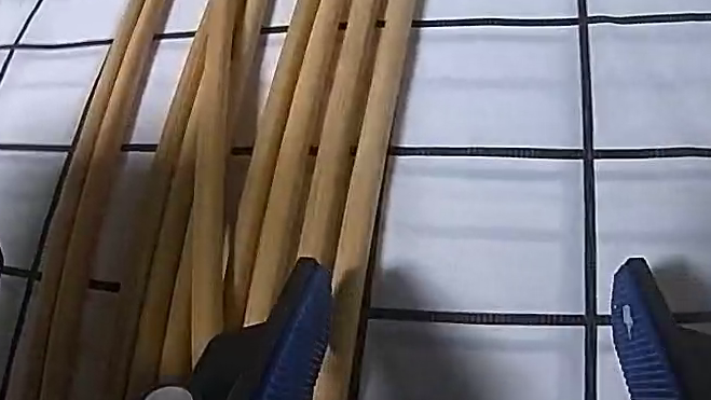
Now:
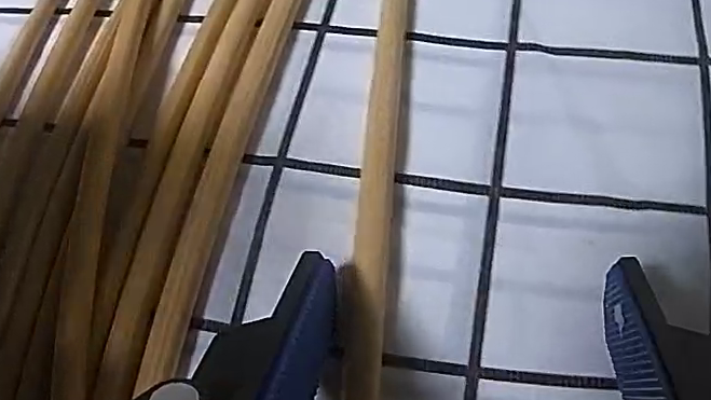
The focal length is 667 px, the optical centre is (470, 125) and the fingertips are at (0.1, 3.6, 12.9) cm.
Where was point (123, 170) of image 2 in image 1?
[232, 176]
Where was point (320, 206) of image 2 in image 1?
[431, 186]
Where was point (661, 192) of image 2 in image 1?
out of view
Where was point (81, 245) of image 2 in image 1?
[202, 246]
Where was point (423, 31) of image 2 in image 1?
[496, 16]
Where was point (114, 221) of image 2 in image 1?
[230, 222]
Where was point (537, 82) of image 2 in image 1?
[609, 51]
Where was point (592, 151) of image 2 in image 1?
[669, 107]
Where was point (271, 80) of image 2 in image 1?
[364, 76]
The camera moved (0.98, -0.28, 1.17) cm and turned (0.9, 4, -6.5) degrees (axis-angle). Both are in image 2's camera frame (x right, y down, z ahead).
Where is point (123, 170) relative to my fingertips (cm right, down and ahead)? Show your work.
Same point in image 1: (232, 176)
Lens distortion: too large to triangulate
Depth ≈ 13.8 cm
Right of the camera ≈ -8.0 cm
Down from the camera ≈ 1.0 cm
Offset = (right, down, depth) - fingertips = (-8.0, 1.0, 13.8) - (0.1, 3.6, 12.9) = (-8.1, -2.6, 0.9) cm
Would the fingertips close on that exact spot? no
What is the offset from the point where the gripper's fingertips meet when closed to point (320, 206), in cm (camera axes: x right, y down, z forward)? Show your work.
Same point in image 1: (431, 186)
Lens distortion: small
Without the rotation = (431, 186) rotated by (-0.9, -4, 6.5) degrees = (377, 190)
Disparity in x = 377 - 320 = 57 px
Pixels from centre = 377 - 470 = -93 px
Depth = (focal length · move right - pixels from centre · move ahead) / disparity = (667 · 0.98 - (-93) · 1.17) / 57 = (653.66 - (-108.81)) / 57 = 762.47 / 57 = 13.4 cm
Right of the camera = (x - centre x) · depth / focal length = (320 - 470) · 13.4 / 667 = -3.0 cm
Down from the camera = (y - centre y) · depth / focal length = (206 - 125) · 13.4 / 667 = 1.6 cm
Offset = (right, down, depth) - fingertips = (-3.0, 1.6, 13.4) - (0.1, 3.6, 12.9) = (-3.1, -2.0, 0.5) cm
Would the fingertips close on that exact spot? maybe
